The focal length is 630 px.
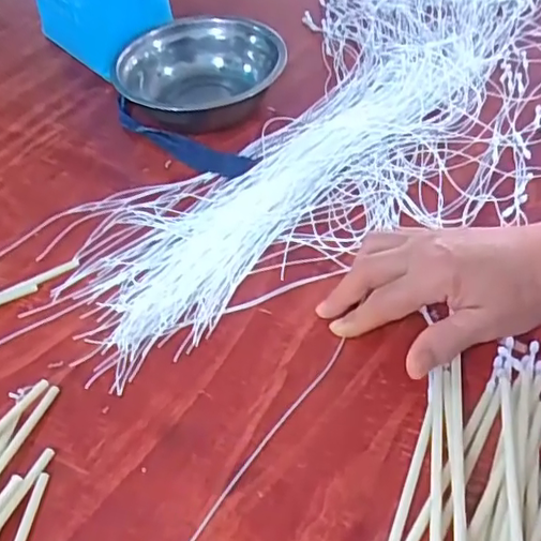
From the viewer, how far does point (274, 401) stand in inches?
15.58

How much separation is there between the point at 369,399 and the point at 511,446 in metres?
0.09

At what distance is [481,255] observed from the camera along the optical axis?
37.1 cm

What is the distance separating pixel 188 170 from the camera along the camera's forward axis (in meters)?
0.55

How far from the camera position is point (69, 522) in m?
0.35

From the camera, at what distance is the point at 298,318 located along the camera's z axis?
438mm

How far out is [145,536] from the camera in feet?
1.13

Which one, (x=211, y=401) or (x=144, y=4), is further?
(x=144, y=4)

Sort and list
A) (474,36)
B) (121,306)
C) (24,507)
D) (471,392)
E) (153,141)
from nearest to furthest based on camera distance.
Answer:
(24,507) → (471,392) → (121,306) → (153,141) → (474,36)

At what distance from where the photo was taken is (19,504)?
13.98 inches

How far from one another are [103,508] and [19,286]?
19.2 centimetres

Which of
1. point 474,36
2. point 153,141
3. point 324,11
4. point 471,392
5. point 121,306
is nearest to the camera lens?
point 471,392

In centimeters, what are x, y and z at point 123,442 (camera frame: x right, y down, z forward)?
(-9.0, 10.6, 38.5)

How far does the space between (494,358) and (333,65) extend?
378mm

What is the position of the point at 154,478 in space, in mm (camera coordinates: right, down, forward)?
(-68, 122, 368)

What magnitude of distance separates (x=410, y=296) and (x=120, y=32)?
16.95 inches

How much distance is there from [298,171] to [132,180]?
153 mm

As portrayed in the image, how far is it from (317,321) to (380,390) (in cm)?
6.7

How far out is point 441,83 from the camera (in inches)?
23.23

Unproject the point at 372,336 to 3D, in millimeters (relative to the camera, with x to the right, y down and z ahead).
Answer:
(67, 44, 415)

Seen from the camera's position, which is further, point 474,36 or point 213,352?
point 474,36

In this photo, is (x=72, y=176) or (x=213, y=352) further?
(x=72, y=176)

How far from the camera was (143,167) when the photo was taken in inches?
22.40
